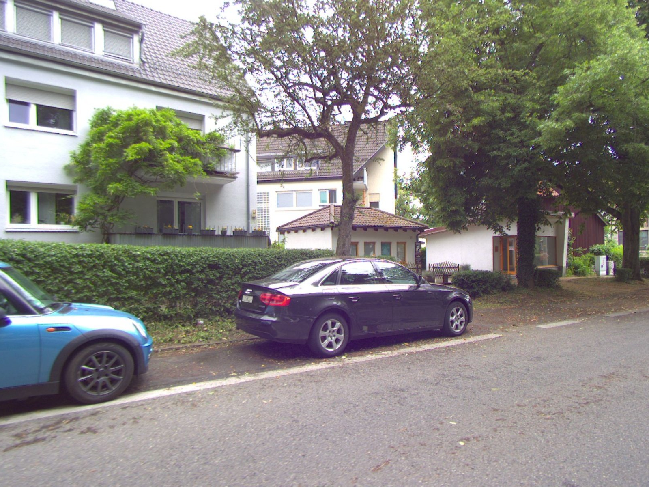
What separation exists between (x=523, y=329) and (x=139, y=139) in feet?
34.0

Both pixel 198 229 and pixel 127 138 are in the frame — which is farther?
pixel 198 229

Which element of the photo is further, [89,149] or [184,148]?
[184,148]

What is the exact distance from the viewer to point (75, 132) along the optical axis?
41.0 feet

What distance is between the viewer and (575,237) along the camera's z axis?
102 ft

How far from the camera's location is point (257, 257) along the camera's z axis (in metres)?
8.02

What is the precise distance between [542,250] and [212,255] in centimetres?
3350

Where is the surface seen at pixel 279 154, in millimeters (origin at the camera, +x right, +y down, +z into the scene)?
(-1388, -2637, 12255)

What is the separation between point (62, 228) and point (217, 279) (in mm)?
7593

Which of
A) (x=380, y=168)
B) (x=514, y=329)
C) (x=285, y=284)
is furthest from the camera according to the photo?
(x=380, y=168)

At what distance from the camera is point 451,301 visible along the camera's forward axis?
7.37 m

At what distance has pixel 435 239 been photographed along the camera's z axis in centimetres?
2830

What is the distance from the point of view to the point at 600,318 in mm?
8924

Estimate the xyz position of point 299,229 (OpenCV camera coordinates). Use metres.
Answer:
(-1.25, -0.71, 20.46)

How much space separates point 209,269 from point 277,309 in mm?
2521

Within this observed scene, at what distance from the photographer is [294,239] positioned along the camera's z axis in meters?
20.9

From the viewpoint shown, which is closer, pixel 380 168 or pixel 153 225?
pixel 153 225

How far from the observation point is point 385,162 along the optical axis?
104 ft

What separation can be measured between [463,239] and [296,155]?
55.7 feet

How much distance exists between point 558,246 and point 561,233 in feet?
2.83

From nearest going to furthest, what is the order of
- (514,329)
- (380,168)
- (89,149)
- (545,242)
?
1. (514,329)
2. (89,149)
3. (545,242)
4. (380,168)

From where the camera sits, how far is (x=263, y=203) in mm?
30455

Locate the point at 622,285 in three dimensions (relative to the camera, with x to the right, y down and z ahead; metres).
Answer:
(13.53, 1.83, 18.15)
